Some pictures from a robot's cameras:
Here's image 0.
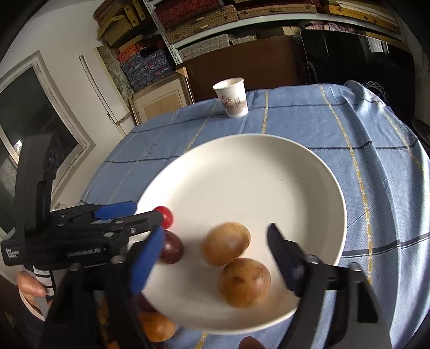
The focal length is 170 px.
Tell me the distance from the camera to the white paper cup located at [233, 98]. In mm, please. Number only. 327
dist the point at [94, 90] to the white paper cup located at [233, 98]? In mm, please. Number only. 1405
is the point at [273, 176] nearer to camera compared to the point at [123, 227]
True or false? False.
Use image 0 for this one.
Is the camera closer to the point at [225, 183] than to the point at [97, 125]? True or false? True.
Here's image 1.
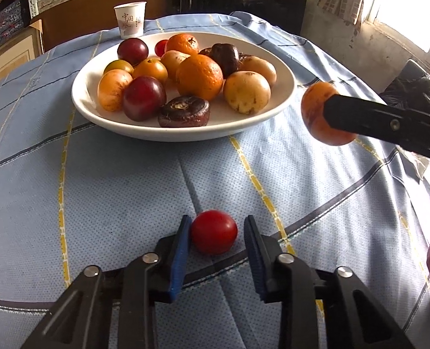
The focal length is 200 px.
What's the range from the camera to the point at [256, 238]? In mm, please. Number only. 95
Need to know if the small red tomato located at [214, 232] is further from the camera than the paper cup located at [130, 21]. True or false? False.
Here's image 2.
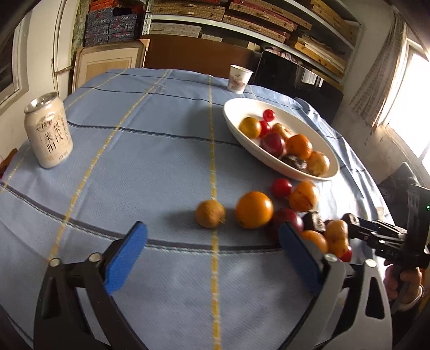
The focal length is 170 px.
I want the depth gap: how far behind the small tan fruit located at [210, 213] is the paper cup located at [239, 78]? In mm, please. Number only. 288
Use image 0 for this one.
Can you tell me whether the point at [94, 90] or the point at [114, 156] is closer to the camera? point at [114, 156]
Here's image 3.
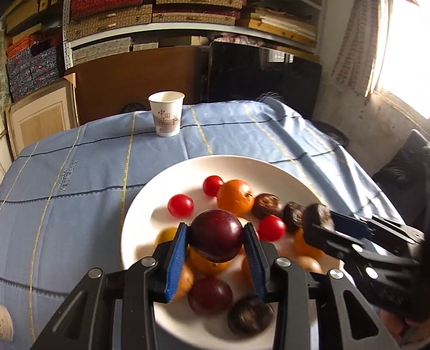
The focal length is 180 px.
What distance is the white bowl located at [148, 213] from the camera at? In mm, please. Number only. 199
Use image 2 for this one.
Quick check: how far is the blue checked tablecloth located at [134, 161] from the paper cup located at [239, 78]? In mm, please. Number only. 410
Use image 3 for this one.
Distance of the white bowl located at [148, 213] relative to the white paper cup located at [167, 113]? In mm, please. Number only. 211
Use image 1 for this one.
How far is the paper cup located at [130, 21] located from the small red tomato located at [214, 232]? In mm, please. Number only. 440
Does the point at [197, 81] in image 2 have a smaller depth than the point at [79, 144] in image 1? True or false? False.
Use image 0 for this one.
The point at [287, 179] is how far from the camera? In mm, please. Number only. 197
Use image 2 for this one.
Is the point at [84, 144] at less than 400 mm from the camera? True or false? True.
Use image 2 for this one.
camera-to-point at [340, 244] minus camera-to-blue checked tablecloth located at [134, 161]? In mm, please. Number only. -64
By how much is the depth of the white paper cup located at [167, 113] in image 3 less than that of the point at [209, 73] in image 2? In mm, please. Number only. 766
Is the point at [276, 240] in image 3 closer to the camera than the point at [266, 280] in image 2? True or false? False.
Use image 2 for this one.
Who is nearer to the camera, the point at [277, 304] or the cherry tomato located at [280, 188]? point at [277, 304]
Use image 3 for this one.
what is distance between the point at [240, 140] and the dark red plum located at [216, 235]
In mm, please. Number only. 303
